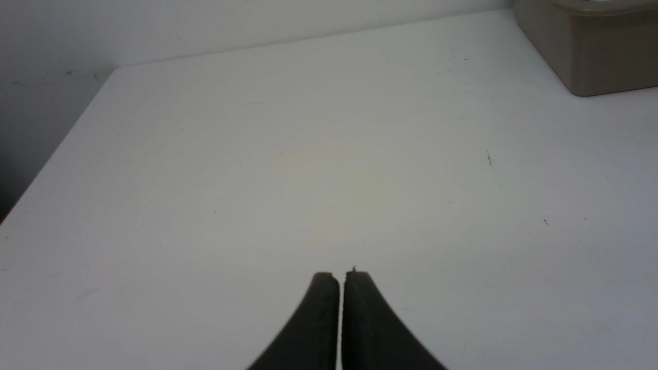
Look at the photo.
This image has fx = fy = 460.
Prompt: Need the farther of the point at <507, 179> and the point at <83, 16> from the camera.
(A) the point at <83, 16>
(B) the point at <507, 179>
Response: A

Prompt: What's the depth to the point at <597, 25>?
(A) 23.2 cm
(B) 33.7 cm
(C) 11.1 cm
(D) 16.0 cm
Response: B

Prompt: Let me check the distance from the point at <450, 293> to the point at <566, 136>.
(A) 37.1 cm
(B) 25.5 cm
(C) 53.9 cm
(D) 17.6 cm
Response: D

Prompt: Estimate the camera's range to the point at <450, 293>.
(A) 27.6 cm
(B) 41.7 cm
Response: A

Prompt: How far is the point at <569, 116> from me, looking through this camera?
(A) 10.6 cm
(B) 24.9 cm
(C) 38.1 cm
(D) 16.2 cm
Response: C

Prompt: what depth is the point at <629, 213> at
(A) 140.5 cm
(B) 65.0 cm
(C) 30.1 cm
(D) 303.6 cm
Response: C

Prompt: Between the point at <629, 213> and the point at <83, 16>, how far is it?
(A) 214.6 cm
(B) 89.2 cm
(C) 57.5 cm
(D) 138.3 cm
Response: C

